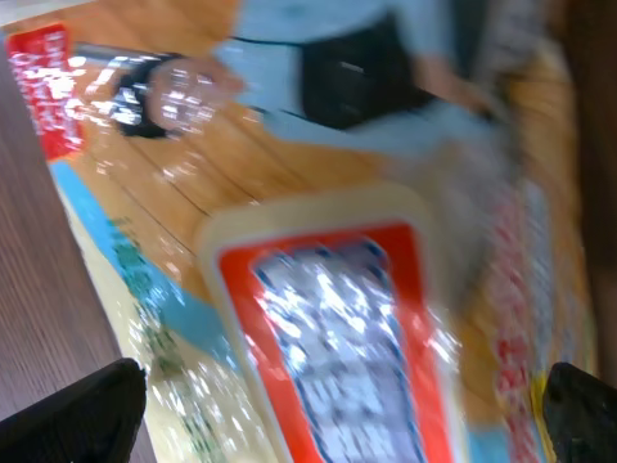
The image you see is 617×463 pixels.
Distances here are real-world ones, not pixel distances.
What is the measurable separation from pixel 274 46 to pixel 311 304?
0.051 metres

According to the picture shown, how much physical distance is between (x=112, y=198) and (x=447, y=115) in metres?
0.070

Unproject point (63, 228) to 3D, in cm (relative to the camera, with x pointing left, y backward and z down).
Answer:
(8.0, -14.2, -0.1)

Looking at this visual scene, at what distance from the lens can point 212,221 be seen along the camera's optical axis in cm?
8.6

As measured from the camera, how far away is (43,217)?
0.143m

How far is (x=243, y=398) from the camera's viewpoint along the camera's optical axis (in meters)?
0.098

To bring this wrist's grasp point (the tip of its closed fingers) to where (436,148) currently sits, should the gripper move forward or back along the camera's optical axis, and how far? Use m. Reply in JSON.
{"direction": "back", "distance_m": 0.019}

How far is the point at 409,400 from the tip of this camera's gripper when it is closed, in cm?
1.6

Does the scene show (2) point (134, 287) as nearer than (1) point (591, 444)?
No

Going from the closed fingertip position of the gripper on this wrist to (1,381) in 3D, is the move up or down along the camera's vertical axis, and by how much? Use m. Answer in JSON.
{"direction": "down", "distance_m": 0.019}

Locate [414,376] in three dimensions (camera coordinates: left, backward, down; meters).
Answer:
(-0.023, -0.087, 0.031)

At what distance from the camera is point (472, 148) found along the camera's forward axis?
2.99 inches

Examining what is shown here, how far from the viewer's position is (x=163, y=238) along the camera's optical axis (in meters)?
0.090

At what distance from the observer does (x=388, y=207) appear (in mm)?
77

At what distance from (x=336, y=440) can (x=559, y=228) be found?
0.225 feet

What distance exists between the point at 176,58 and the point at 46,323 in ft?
0.368

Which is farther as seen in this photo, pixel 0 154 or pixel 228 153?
pixel 0 154

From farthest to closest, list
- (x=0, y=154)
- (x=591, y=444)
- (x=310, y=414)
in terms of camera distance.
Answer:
(x=0, y=154) > (x=310, y=414) > (x=591, y=444)

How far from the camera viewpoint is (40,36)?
0.093 meters

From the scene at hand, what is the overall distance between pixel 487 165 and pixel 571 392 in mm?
49

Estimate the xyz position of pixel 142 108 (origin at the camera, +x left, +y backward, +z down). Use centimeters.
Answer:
(3.3, -8.7, -2.5)

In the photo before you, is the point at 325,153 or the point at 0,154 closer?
the point at 325,153

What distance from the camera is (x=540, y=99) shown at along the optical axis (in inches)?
3.17

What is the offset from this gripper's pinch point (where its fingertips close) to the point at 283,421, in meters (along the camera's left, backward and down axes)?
(0.013, -0.003, 0.009)

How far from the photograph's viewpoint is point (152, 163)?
0.087 meters

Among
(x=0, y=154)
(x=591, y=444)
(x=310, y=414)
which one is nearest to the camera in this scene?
(x=591, y=444)
